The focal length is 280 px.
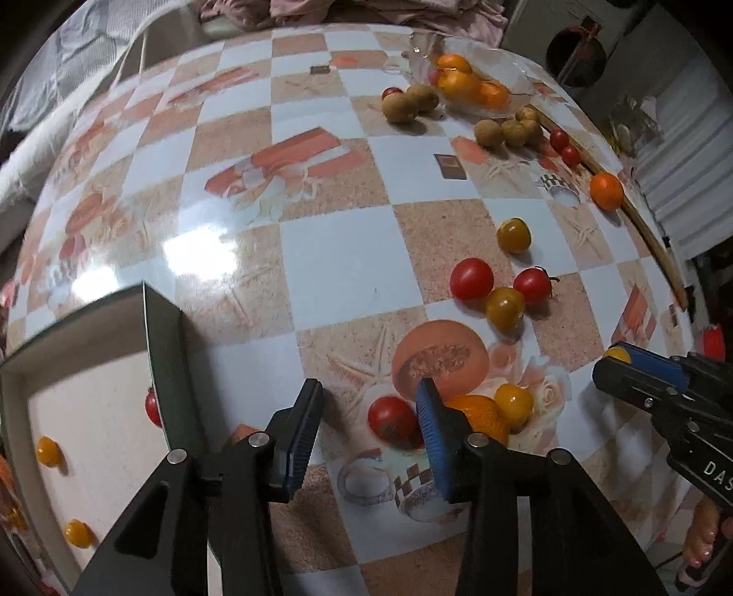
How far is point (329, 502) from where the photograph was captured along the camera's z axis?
0.112 metres

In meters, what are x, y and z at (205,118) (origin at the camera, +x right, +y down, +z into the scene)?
(-0.140, -0.167, 0.169)

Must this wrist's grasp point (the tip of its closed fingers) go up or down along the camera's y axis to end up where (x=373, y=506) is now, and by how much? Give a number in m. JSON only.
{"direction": "down", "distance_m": 0.059}

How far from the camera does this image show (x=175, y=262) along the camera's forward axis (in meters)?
0.134

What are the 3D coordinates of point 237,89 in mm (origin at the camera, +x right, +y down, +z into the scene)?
(-126, -212, 183)

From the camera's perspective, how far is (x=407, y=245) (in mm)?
153

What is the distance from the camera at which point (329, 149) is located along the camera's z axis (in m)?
0.167

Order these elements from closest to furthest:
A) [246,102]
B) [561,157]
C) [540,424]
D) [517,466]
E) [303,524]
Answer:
1. [517,466]
2. [303,524]
3. [540,424]
4. [246,102]
5. [561,157]

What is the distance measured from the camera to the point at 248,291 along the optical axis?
5.33 inches

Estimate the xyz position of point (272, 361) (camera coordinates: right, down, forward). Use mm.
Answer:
(-46, 23, 128)

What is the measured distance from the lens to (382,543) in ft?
0.355

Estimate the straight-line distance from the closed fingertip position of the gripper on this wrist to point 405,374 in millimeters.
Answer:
19

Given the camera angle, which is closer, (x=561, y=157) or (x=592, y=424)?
(x=592, y=424)

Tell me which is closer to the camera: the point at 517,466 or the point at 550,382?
the point at 517,466

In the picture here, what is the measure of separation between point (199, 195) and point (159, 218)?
0.106ft

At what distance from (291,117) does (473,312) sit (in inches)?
7.59

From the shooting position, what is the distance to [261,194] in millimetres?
152

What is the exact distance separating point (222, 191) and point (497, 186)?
0.622 feet

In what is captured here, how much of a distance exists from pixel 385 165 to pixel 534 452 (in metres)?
0.200

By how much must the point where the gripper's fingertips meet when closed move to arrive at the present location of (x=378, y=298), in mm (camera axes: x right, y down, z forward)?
(5, -42, 12)

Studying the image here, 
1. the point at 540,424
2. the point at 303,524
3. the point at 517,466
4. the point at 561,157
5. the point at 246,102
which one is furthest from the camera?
the point at 561,157

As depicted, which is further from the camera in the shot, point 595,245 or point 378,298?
point 595,245

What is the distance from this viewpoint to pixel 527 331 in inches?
5.83

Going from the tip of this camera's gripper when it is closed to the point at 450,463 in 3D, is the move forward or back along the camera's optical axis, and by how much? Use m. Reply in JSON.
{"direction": "back", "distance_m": 0.062}

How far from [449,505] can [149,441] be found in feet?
0.526

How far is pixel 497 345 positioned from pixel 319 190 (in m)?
0.137

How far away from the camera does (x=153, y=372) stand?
0.085 meters
